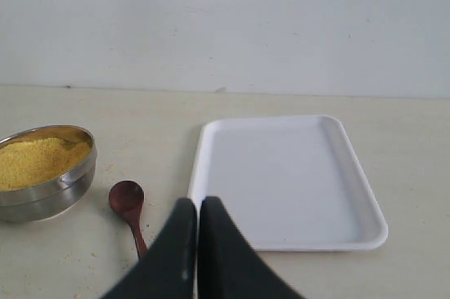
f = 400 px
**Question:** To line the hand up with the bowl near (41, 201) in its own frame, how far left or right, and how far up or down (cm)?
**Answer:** 16.0 centimetres to the left and 15.4 centimetres down

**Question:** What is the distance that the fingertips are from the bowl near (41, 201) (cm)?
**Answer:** 34.4 centimetres

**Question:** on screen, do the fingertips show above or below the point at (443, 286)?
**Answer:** above

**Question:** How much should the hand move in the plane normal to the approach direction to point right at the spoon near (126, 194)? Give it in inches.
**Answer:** 3.2 inches to the left and 6.8 inches down

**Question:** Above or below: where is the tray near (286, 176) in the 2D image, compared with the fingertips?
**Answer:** above

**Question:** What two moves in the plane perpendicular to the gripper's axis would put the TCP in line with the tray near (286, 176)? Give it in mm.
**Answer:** 108 millimetres to the right and 162 millimetres down

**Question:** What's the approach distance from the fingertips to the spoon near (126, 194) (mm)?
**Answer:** 304 millimetres

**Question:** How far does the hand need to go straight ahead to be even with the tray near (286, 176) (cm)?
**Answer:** 32.6 centimetres

